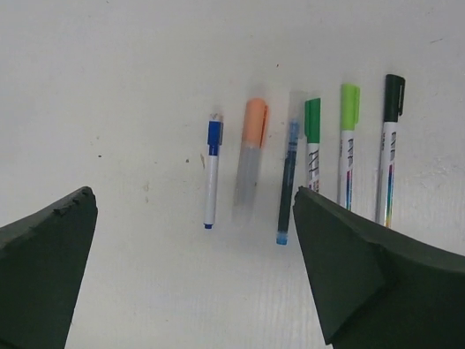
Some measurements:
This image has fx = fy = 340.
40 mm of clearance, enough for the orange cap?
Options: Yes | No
Yes
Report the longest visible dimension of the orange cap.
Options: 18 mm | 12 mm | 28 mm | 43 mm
43 mm
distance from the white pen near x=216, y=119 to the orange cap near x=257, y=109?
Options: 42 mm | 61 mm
42 mm
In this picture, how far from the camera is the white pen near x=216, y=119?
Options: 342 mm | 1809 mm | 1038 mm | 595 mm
342 mm
